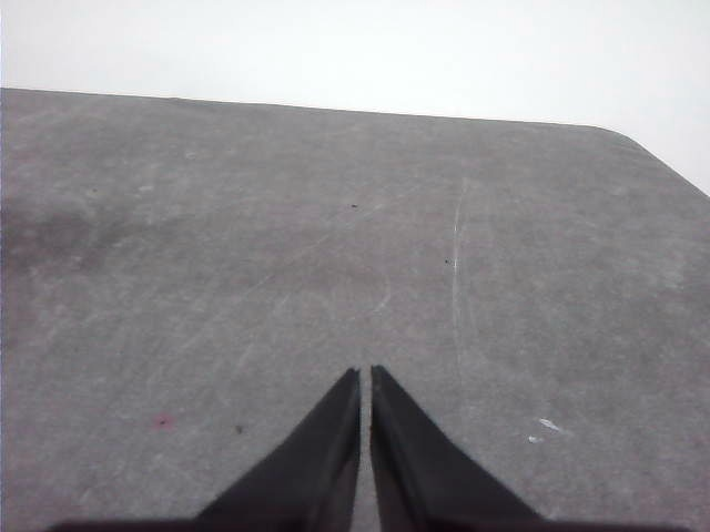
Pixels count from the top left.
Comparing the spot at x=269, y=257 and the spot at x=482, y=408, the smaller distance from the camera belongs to the spot at x=482, y=408.
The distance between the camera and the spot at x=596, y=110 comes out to 69.8 centimetres.
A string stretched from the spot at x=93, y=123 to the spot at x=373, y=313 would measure 45.2 centimetres.
